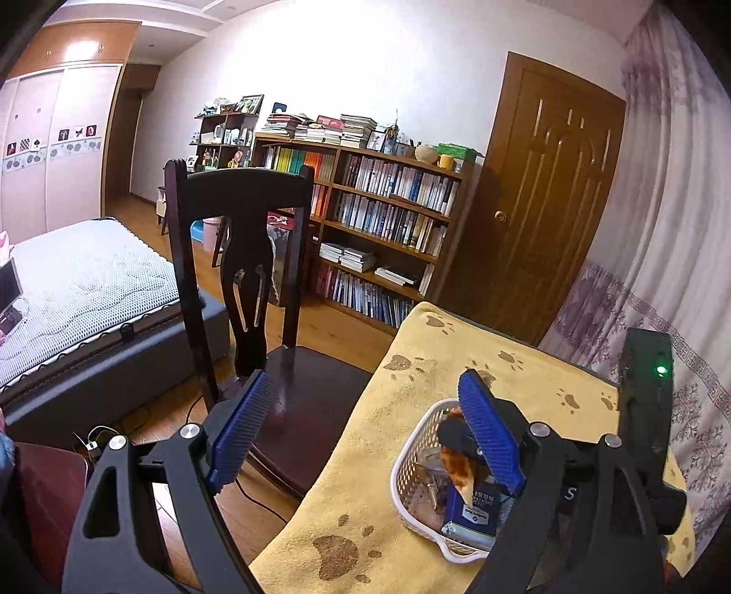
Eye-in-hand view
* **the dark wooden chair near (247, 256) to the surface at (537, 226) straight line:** 1.64 m
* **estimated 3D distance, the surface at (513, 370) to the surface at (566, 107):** 1.78 m
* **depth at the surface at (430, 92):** 1.45 m
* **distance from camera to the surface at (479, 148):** 1.47 m
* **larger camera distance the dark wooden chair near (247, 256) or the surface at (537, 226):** The surface at (537, 226)
